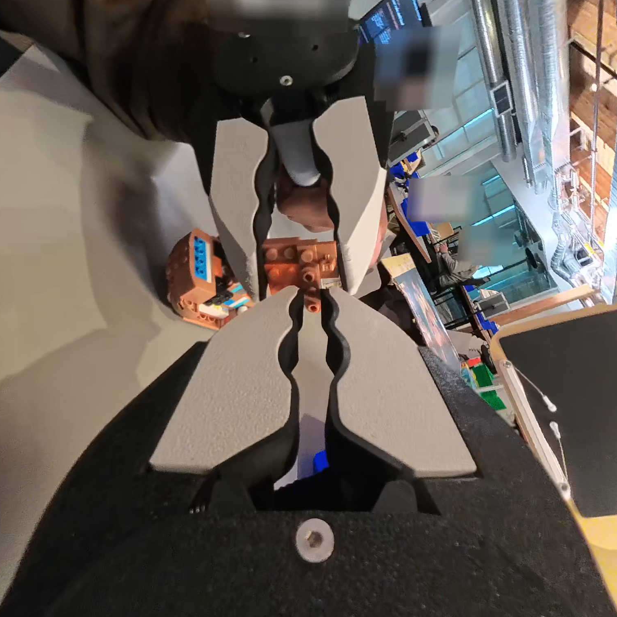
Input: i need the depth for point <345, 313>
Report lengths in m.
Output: I'd say 0.109 metres.
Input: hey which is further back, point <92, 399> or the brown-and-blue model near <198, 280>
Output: The more distant is the brown-and-blue model near <198, 280>.
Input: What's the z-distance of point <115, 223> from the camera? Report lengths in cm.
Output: The camera is 22.0 centimetres from point <115, 223>.
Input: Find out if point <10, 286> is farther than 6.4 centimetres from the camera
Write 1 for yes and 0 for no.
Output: 1
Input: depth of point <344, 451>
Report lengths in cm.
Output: About 7.1 centimetres.
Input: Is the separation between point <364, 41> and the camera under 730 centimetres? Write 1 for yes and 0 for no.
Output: 1
